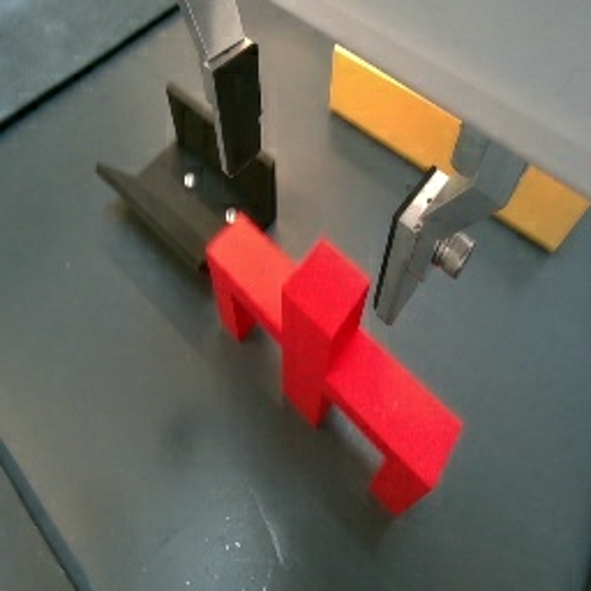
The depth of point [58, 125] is 366 mm.
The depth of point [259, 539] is 216 mm.
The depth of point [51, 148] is 352 mm.
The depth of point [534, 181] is 281 mm.
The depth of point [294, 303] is 167 mm.
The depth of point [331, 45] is 428 mm.
